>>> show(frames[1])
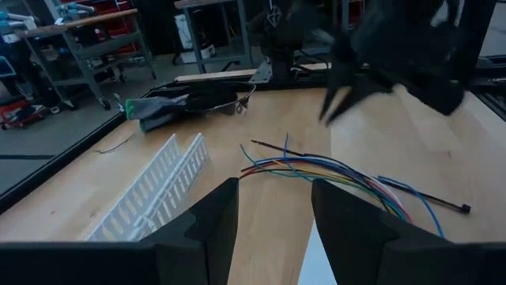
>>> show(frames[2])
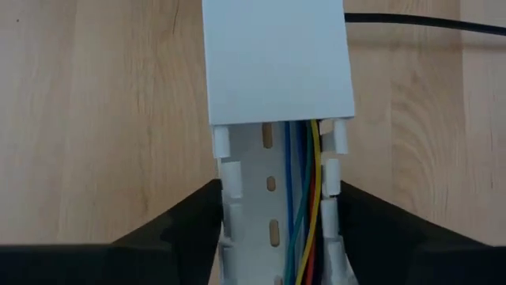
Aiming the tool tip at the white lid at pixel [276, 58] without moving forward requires 0.3 cm left and 5.3 cm up.
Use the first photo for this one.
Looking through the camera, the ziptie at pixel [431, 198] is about 27.9 cm away.
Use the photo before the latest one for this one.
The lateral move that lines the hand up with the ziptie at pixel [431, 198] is 18.4 cm right.
